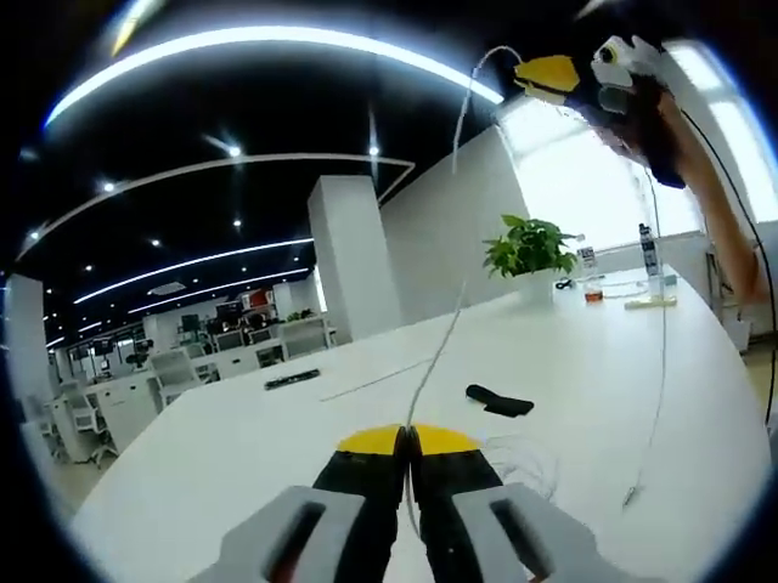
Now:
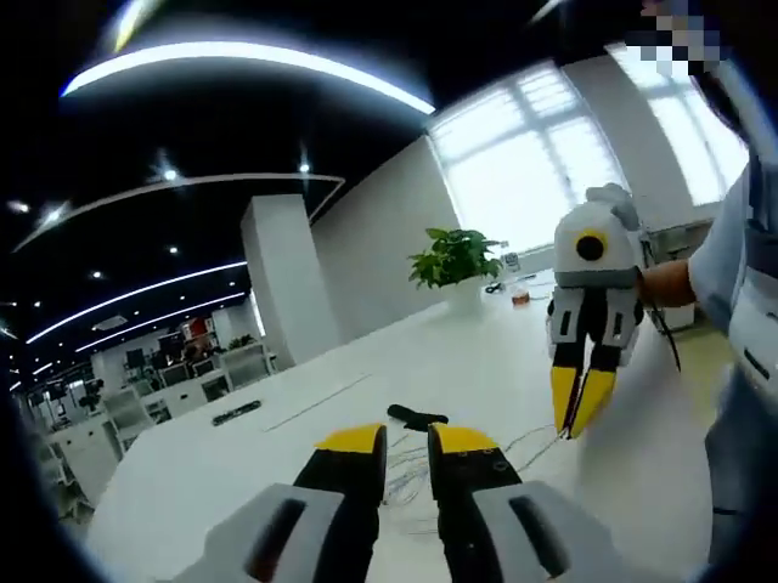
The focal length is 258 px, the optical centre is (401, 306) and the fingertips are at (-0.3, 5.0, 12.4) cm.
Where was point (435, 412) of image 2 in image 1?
[519, 397]
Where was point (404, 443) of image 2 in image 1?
[491, 428]
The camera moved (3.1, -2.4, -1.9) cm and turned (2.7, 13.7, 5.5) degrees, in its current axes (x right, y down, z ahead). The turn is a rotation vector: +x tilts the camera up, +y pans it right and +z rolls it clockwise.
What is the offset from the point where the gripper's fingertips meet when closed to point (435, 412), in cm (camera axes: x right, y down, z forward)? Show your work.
Same point in image 1: (519, 397)
Lens distortion: too large to triangulate
Depth by eye ≈ 30.4 cm
Right of the camera ≈ 4.3 cm
Down from the camera ≈ 13.4 cm
From the fingertips = (right, down, depth) − fingertips = (4.3, 13.4, 30.4) − (-0.3, 5.0, 12.4) = (4.6, 8.4, 18.0) cm
If I closed now, would that point be between the fingertips? no
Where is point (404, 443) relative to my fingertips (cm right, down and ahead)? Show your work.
Same point in image 1: (491, 428)
Lens distortion: too large to triangulate
Depth by eye ≈ 24.2 cm
Right of the camera ≈ 0.3 cm
Down from the camera ≈ 14.4 cm
From the fingertips = (right, down, depth) − fingertips = (0.3, 14.4, 24.2) − (-0.3, 5.0, 12.4) = (0.6, 9.4, 11.8) cm
If I closed now, would that point be between the fingertips? no
